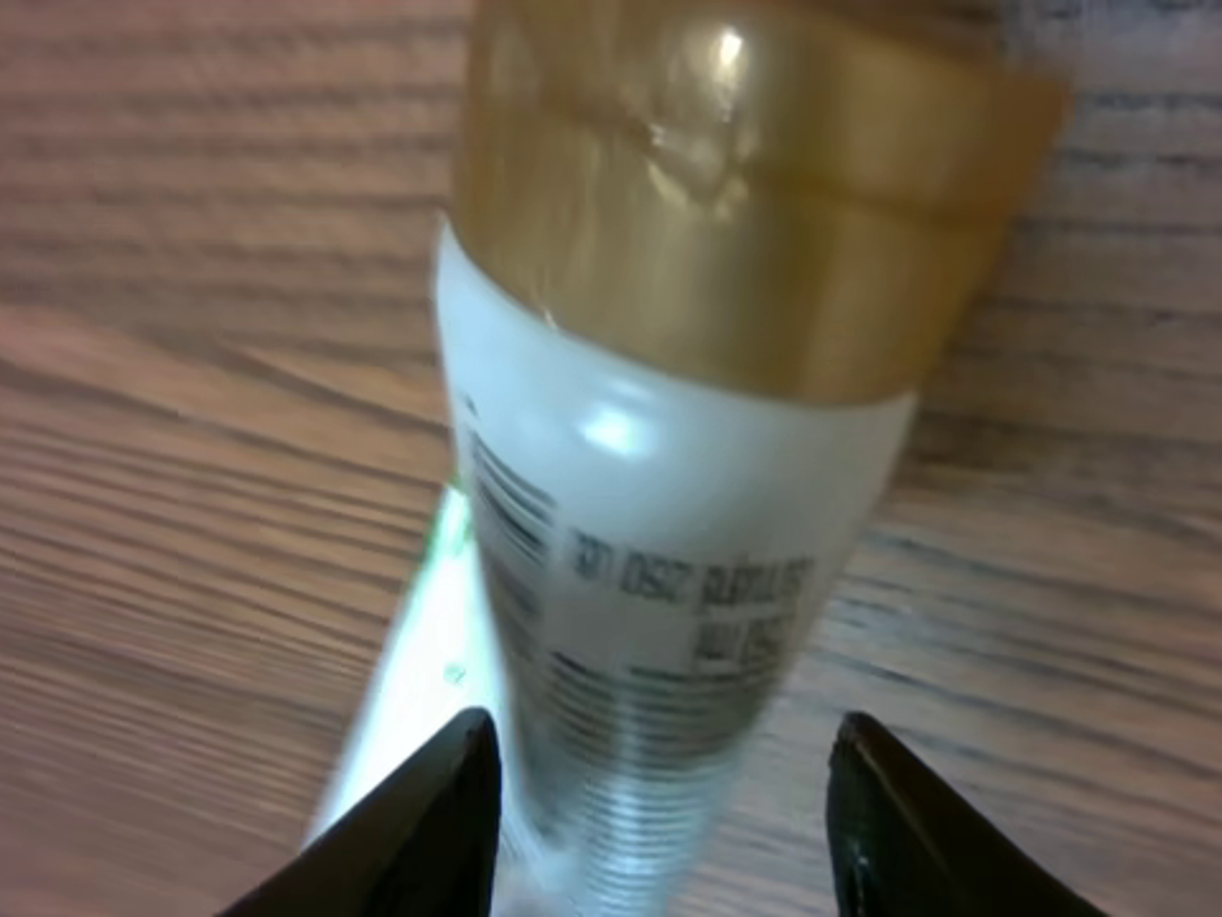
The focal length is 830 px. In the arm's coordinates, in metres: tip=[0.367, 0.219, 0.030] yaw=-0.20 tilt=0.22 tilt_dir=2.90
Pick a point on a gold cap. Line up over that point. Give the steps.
Gold cap: at (749, 166)
Spot straight below the gripper: (712, 588)
Error right in the picture ≈ 0.006 m
Error up in the picture ≈ 0.063 m
Picture right, in the arm's axes = (cos(yaw), sin(yaw)) = (cos(-0.20), sin(-0.20)) = (0.980, -0.199)
Picture up, in the arm's axes = (-sin(yaw), cos(yaw)) = (0.199, 0.980)
Move = error right × picture right + error up × picture up = 0.006 × (0.980, -0.199) + 0.063 × (0.199, 0.980) = (0.018, 0.061) m
New position = tip + move = (0.367, 0.219) + (0.018, 0.061) = (0.385, 0.280) m
Distance to move = √(0.018² + 0.061²) = 0.064 m
Lined up before moving (within 0.02 m)? 0.064 ≥ 0.02, so no
